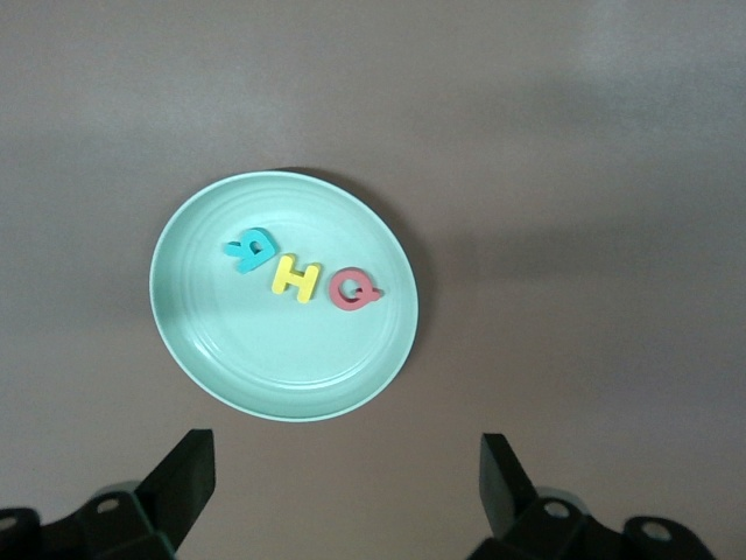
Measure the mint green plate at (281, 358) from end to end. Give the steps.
True size ≈ 19.8 cm
Opposite edges: (150, 296), (416, 296)
Apparent size = 416 - 150 = 266 px
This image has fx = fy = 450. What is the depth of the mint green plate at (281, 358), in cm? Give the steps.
Distance = focal length · true size / apparent size = 450 · 19.8 / 266 = 33.5 cm
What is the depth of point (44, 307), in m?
0.372
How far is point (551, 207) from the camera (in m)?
0.324
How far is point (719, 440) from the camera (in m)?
0.384
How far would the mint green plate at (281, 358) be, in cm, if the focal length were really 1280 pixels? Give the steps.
Distance = focal length · true size / apparent size = 1280 · 19.8 / 266 = 95.3 cm
